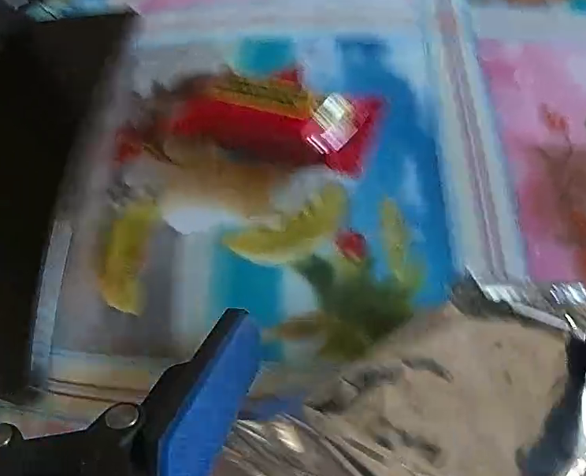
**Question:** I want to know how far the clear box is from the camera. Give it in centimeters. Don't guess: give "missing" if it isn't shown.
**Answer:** missing

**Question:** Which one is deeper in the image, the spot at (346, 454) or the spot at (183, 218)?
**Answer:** the spot at (183, 218)

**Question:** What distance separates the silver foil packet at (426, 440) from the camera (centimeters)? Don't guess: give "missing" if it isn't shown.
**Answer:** 9.4 cm

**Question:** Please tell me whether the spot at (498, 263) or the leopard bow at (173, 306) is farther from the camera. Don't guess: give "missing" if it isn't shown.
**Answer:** missing

